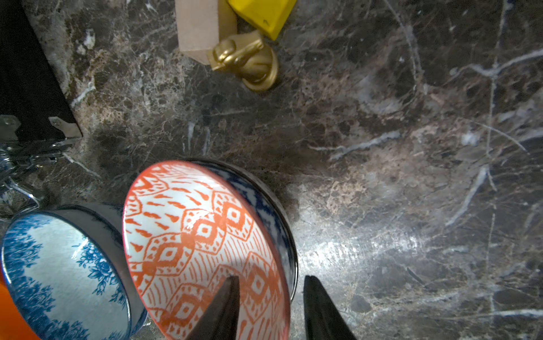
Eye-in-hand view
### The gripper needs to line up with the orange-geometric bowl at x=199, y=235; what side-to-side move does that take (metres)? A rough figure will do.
0.05 metres left

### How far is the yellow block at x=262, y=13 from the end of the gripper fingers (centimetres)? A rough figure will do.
15 centimetres

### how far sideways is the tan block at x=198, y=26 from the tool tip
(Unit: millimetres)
46 millimetres left

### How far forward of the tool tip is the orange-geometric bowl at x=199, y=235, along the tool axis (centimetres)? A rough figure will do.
4 centimetres

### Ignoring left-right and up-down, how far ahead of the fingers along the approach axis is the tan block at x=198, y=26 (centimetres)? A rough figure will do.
8 centimetres

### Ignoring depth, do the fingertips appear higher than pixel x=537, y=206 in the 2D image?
no

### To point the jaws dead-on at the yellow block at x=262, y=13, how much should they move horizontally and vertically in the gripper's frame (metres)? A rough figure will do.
0.01 metres left / 0.12 metres up

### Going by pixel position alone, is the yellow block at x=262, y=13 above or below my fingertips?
above

